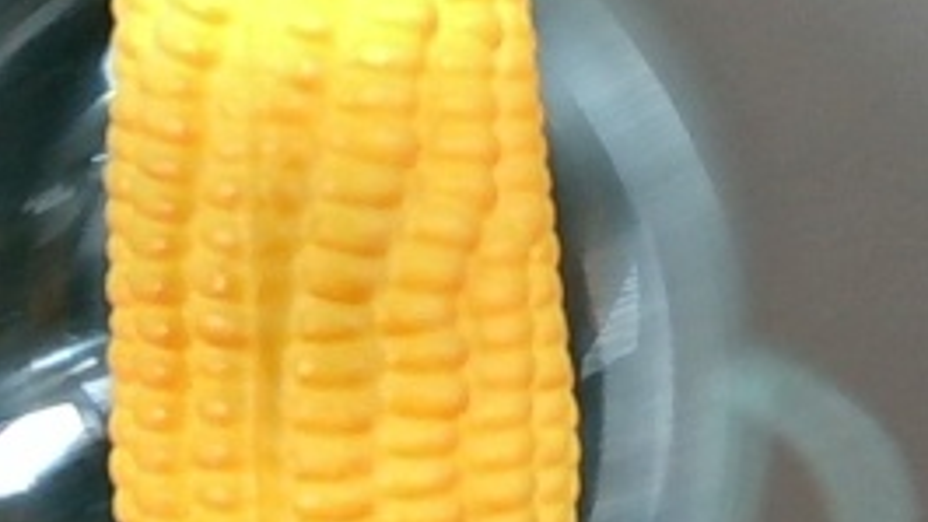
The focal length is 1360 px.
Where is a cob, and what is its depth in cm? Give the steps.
Location: (341, 334)
Edges: (108, 270), (556, 259)
Size in the image = sqrt((556 - 108)**2 + (270 - 259)**2) = 448 px
Physical size ~ 4.4 cm
Depth = focal length * physical size / size in the image = 1360 * 4.4 / 448 = 13.4 cm
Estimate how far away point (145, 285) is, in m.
0.130
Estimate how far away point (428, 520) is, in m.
0.128
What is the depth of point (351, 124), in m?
0.122
